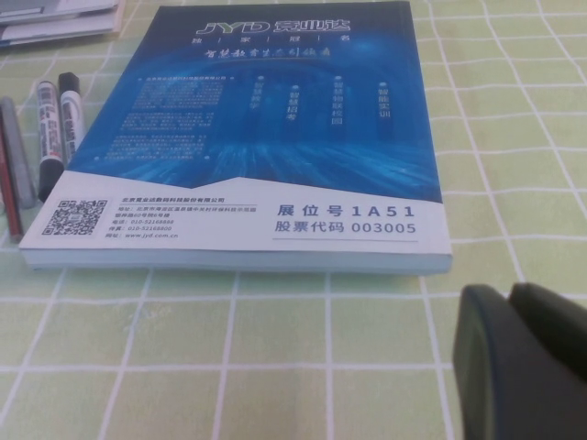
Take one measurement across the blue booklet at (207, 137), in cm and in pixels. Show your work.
Physical size ~ 20.6 cm
Edges: (83, 137), (431, 137)
Size in the image = 431 - 83 = 348 px
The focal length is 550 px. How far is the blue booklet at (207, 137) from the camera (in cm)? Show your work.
Distance from the camera = focal length * physical size / size in the image = 550 * 20.6 / 348 = 32.6 cm
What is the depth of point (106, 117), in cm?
35.4
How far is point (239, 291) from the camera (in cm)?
28.1
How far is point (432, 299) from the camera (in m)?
0.269
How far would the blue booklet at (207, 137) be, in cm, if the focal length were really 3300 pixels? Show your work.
Distance from the camera = focal length * physical size / size in the image = 3300 * 20.6 / 348 = 195.3 cm
